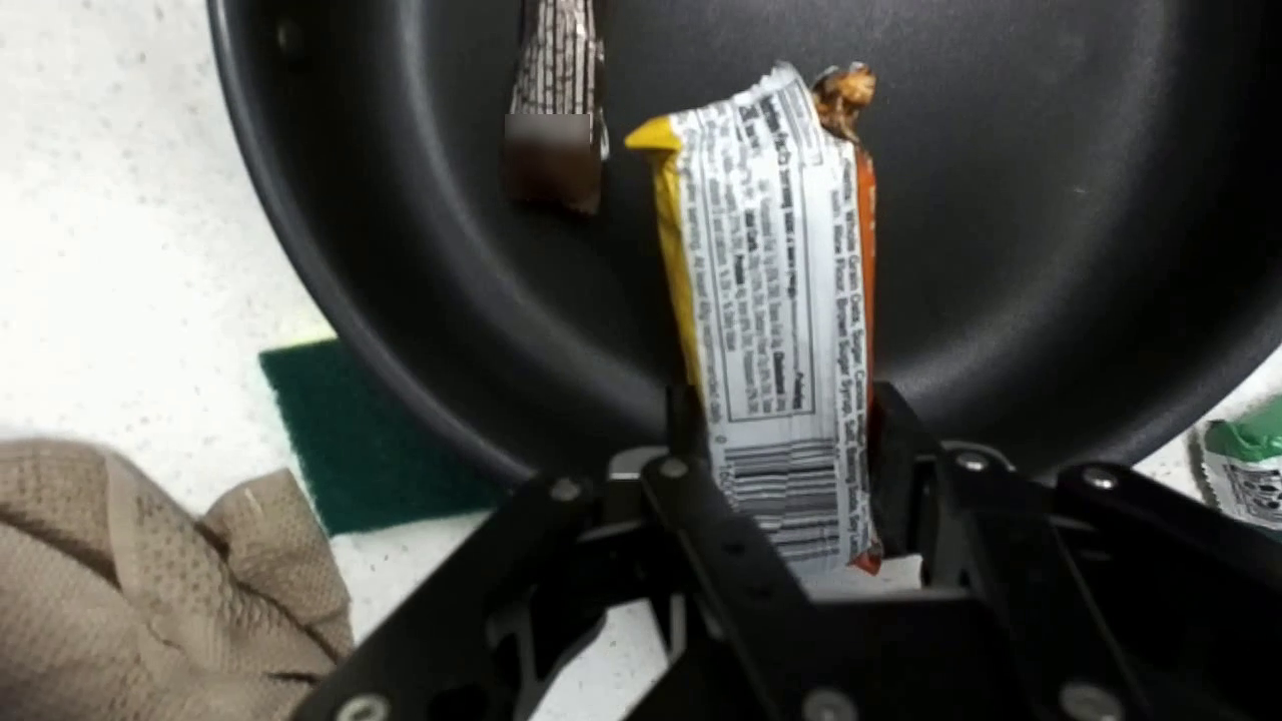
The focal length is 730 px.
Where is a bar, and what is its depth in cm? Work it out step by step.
Location: (766, 269)
Edges: (683, 349), (869, 301)
Size in pixels = √((869 − 683)² + (349 − 301)²) = 192 px
Real size ≈ 4.0 cm
Depth = focal length × real size ÷ size in pixels = 730 × 4.0 ÷ 192 = 15.2 cm
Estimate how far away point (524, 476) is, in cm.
20.4
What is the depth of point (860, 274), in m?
0.15
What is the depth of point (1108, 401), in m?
0.20
